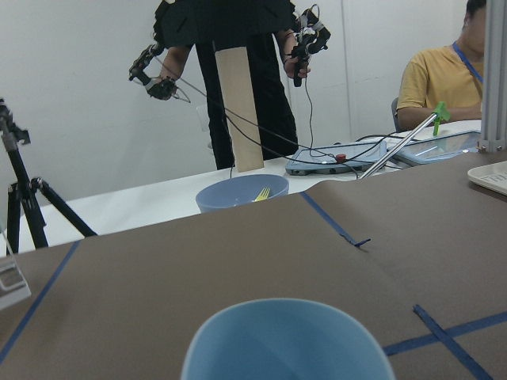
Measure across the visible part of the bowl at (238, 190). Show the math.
Physical span ≈ 19.6 cm
Edges: (195, 200), (287, 179)
Span in the image = √((287 − 195)² + (200 − 179)²) = 94 px
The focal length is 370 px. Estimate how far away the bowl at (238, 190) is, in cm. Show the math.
Distance from the camera = focal length × physical span / span in the image = 370 × 19.6 / 94 = 77.1 cm
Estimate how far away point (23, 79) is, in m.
2.140
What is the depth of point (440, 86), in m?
1.518
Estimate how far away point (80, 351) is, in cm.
35.5
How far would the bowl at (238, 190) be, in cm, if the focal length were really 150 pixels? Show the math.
Distance from the camera = focal length × physical span / span in the image = 150 × 19.6 / 94 = 31.3 cm
